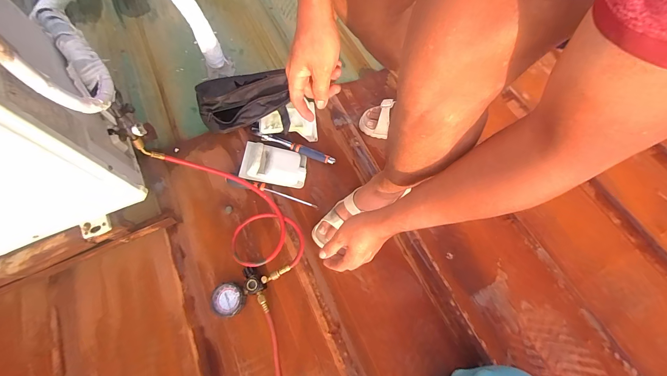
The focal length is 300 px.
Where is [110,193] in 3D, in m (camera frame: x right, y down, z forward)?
(-0.427, 0.011, 0.570)

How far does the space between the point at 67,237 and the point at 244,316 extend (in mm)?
388

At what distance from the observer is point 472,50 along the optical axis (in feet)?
0.831

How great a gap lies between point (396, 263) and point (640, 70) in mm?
624

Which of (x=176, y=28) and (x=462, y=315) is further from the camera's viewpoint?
(x=176, y=28)

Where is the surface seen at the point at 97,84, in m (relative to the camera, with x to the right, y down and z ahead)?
(-0.414, -0.182, 0.522)

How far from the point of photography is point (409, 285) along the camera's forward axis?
714mm

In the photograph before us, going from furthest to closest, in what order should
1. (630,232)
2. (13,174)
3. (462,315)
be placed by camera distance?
(630,232)
(462,315)
(13,174)

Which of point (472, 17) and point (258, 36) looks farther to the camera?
point (258, 36)

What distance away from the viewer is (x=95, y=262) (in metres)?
0.699

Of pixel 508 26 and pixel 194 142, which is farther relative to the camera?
pixel 194 142

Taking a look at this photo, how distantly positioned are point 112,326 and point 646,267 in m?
1.241

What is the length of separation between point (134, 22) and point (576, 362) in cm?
167.0

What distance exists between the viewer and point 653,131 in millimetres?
199

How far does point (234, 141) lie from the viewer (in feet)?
2.797

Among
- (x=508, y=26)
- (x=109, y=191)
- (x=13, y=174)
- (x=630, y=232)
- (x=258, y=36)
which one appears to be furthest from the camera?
(x=258, y=36)

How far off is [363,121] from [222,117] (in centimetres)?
38.8

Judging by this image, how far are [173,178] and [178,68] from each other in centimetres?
43.8

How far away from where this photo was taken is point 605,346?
639mm

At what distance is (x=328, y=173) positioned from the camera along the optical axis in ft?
2.695

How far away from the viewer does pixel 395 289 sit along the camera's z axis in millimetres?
712

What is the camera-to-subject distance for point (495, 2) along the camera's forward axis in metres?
0.235

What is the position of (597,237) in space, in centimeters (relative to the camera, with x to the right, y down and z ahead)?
(67.5, 12.6, 76.2)
